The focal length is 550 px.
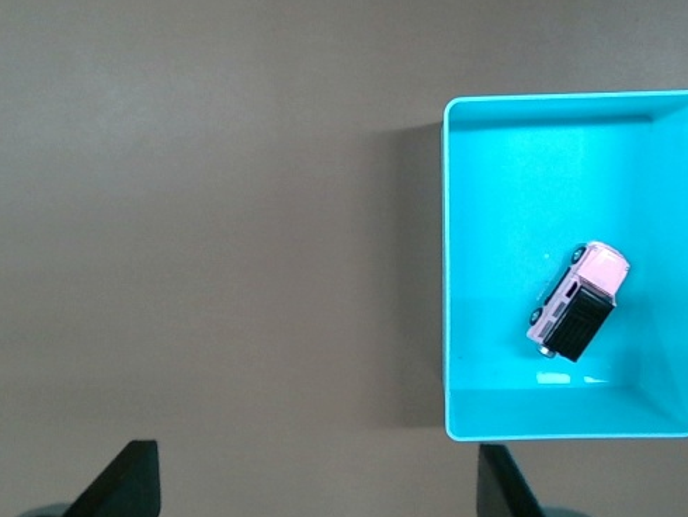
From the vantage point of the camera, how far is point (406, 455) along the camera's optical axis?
0.598 meters

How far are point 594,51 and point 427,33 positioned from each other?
164mm

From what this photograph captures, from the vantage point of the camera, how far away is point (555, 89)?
1.736 feet

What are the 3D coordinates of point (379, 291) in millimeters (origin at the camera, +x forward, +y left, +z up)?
(572, -38, -35)

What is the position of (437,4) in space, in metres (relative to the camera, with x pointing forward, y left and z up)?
(0.524, -0.091, 0.247)

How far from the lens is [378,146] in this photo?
0.549 meters

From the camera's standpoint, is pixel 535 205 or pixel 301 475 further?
pixel 301 475

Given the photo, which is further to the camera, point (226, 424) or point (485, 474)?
point (226, 424)

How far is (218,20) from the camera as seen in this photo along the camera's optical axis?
1.775 feet

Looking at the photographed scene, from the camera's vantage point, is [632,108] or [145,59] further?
[145,59]

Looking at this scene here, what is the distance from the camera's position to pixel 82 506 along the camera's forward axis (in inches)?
4.64

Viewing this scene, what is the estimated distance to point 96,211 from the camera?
1.904ft

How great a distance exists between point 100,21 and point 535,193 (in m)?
0.473

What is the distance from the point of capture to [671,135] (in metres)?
0.498

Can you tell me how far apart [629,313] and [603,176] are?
148mm

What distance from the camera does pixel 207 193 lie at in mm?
569

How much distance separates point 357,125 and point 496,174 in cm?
14.9
